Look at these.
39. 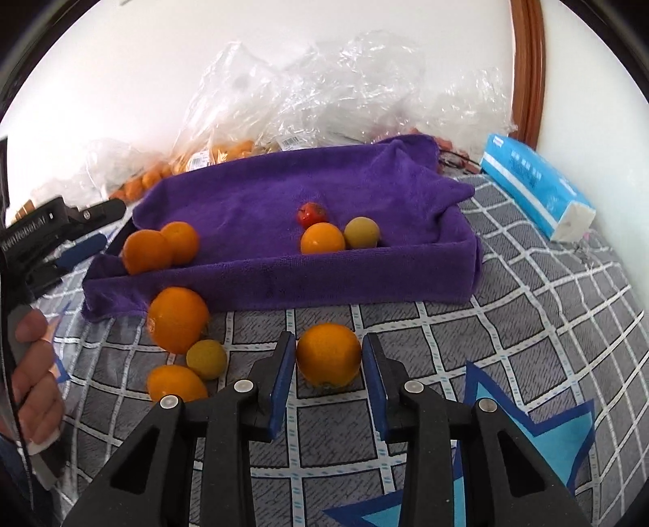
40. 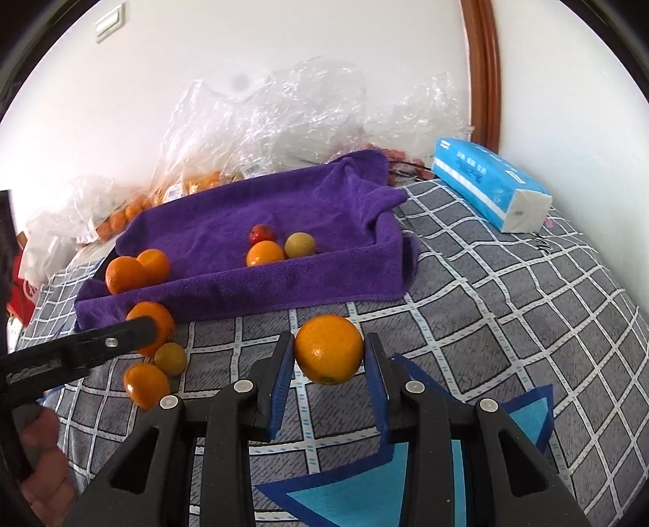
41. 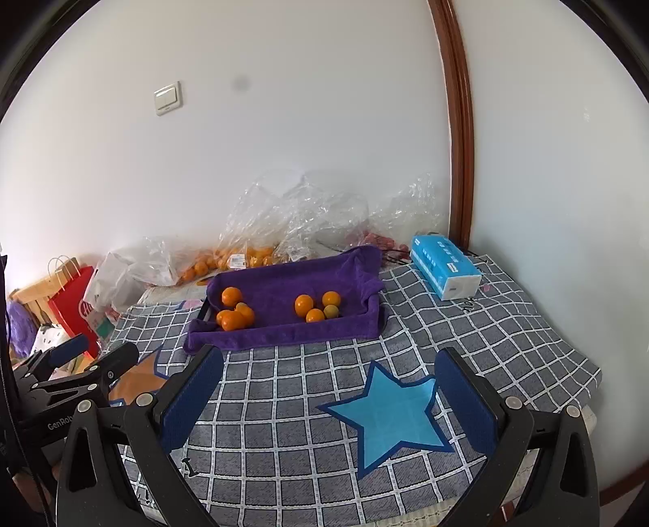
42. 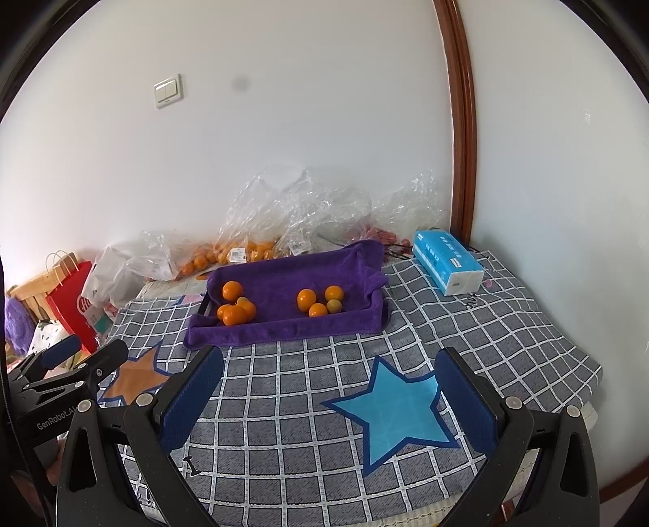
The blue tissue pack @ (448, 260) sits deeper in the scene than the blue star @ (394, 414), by 16 cm.
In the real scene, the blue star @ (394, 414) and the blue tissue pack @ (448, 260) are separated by 29 cm, point to point.
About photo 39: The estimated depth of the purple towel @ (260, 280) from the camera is 15 cm.
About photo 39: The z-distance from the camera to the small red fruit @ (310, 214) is 20 cm.
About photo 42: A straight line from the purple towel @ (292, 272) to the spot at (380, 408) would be 36 cm long.
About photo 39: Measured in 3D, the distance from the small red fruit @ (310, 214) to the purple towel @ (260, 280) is 8 cm.
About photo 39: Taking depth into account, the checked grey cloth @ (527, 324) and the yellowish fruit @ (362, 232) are 13 cm apart.
